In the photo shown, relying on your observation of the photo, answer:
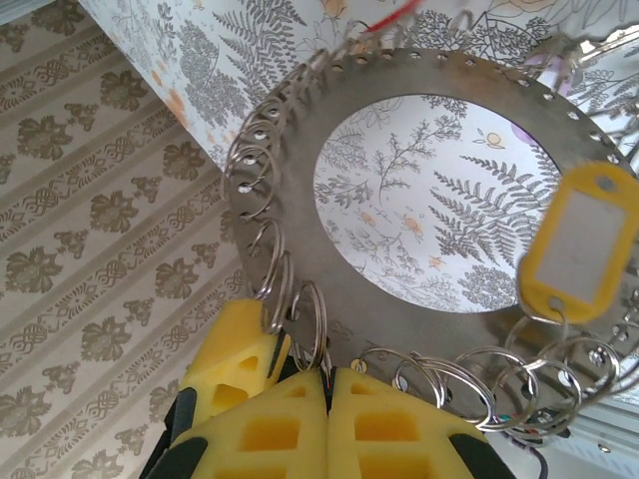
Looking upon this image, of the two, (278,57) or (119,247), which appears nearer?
(278,57)

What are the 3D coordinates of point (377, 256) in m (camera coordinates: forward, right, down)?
(0.425, 0.060, 0.019)

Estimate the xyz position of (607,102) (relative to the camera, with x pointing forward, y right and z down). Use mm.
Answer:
(168, 124, -60)

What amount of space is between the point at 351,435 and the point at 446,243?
27.9 cm

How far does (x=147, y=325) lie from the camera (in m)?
0.610

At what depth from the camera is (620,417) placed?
31.8 cm

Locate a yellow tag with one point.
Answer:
(584,243)

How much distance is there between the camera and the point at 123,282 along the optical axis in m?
0.600

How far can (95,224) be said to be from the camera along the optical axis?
59.0 cm

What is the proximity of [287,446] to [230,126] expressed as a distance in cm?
44.0

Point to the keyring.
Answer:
[399,310]

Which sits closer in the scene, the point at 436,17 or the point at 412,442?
the point at 412,442

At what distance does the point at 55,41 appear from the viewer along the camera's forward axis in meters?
0.585

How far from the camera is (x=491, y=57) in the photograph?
0.190 metres

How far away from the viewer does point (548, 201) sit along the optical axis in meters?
0.223

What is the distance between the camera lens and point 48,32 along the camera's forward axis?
0.582 metres

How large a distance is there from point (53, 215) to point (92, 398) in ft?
0.910

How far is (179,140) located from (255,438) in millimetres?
655
